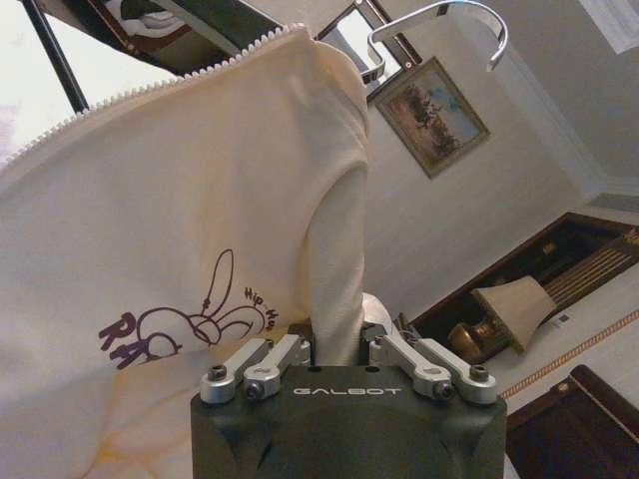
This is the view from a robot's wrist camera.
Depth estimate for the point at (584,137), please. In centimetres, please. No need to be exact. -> 317
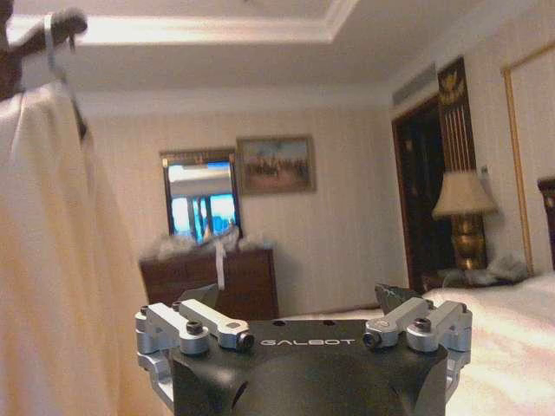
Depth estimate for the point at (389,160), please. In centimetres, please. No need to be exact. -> 391
